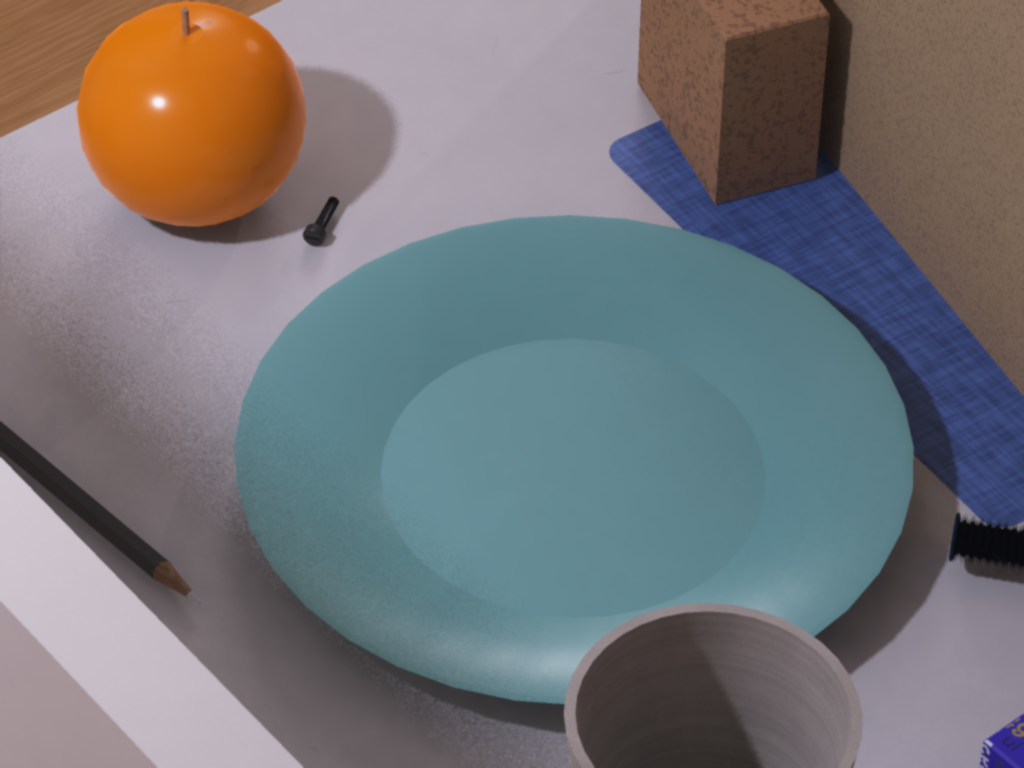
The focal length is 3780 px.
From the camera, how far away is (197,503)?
3.885 feet

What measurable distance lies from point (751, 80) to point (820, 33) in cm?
2.7

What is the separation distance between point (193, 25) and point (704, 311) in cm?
19.2

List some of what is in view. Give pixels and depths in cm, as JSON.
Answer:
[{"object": "plate", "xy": [567, 447], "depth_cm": 119.7}]

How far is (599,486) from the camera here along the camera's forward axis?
1185 mm

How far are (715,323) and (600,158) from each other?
9.9 cm

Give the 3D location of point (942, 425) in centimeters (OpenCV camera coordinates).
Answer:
(13.8, 1.3, 121.1)

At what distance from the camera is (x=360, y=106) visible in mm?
1319

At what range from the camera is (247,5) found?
7.725 feet

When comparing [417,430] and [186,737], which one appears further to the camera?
[417,430]

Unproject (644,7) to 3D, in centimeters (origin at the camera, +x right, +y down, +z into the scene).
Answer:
(4.5, -12.9, 129.9)

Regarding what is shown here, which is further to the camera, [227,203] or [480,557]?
[227,203]

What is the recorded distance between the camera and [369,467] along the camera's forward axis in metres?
1.188

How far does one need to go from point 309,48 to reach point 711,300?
196mm

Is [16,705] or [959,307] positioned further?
[959,307]

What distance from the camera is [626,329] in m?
1.232

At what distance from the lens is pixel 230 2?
92.78 inches

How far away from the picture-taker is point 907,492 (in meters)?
1.167
